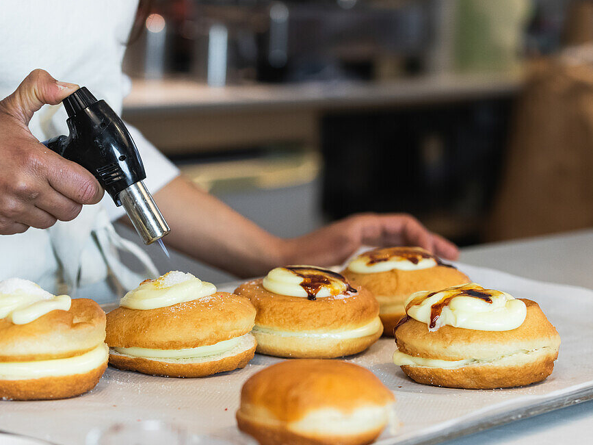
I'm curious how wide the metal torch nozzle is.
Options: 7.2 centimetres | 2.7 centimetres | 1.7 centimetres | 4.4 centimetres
1.7 centimetres
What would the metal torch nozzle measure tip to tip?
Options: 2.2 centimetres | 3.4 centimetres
3.4 centimetres
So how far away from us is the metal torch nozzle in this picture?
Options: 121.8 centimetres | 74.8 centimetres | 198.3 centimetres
74.8 centimetres
